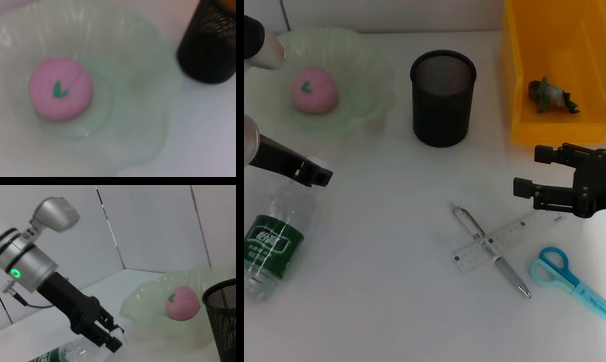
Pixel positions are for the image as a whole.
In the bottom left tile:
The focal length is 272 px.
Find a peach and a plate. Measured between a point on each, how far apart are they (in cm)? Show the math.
Peach: at (183, 302), depth ≈ 48.7 cm
Plate: at (141, 304), depth ≈ 53.6 cm
Gap in the image plane ≈ 7.5 cm
Depth gap = 53.6 - 48.7 = 4.9 cm
Total distance = √(gap in the image plane² + depth gap²) = √(7.5² + 4.9²) = 9.0 cm
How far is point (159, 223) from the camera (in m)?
0.70
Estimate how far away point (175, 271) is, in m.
0.58
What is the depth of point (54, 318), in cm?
73.0
